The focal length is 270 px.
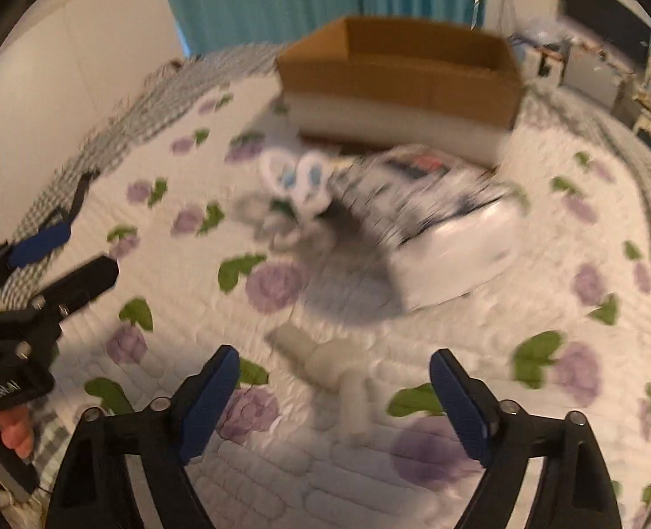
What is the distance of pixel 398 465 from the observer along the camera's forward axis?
9.9cm

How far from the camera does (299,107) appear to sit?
0.233 m

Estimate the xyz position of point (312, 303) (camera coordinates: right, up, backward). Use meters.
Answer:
(-0.009, -0.027, -0.186)

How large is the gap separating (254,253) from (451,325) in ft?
0.528

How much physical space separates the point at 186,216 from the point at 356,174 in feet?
0.640

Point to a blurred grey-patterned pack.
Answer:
(441,217)

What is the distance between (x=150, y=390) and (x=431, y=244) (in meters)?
0.202

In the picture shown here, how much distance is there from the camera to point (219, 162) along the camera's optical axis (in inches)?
11.71

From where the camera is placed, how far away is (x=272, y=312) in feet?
0.613

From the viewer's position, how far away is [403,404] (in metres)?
0.128

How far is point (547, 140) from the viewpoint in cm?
23.0

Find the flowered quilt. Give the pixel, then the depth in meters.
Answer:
[424,485], 0.086 meters

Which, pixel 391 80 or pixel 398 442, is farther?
pixel 391 80

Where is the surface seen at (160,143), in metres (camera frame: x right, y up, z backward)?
(-0.266, 0.196, -0.348)

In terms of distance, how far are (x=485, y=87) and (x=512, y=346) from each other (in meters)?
0.180

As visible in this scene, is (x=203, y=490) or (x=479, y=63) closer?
(x=203, y=490)

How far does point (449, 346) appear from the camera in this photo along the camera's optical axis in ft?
0.468

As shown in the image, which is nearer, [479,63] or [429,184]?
[429,184]

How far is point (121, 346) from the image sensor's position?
0.565 feet

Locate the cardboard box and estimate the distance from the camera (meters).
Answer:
[402,81], 0.168 meters
